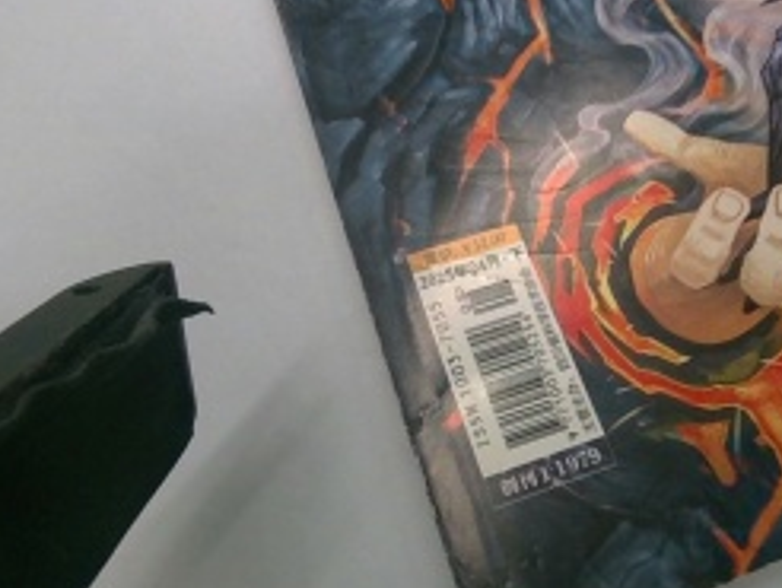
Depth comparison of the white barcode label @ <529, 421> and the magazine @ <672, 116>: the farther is the magazine.
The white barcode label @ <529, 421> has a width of 2.1 centimetres.
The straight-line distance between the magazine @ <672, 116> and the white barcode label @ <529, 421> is 6.8 centimetres.
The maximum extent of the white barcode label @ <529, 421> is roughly 4.7 centimetres.
